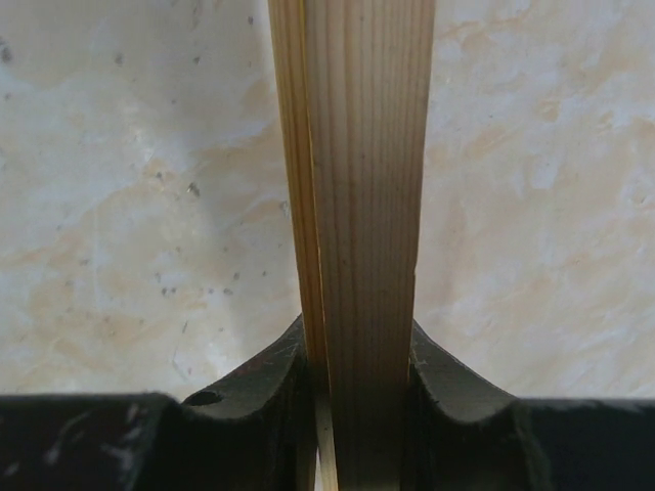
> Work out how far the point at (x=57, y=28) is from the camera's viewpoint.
About 11.5 centimeters
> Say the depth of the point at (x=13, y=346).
About 16.0 centimeters
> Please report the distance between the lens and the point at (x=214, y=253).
About 15.8 centimeters
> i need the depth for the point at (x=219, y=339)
About 17.9 centimeters
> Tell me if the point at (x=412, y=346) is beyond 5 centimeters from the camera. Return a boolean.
True
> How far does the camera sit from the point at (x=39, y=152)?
About 12.9 centimeters
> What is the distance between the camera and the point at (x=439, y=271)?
About 18.7 centimeters
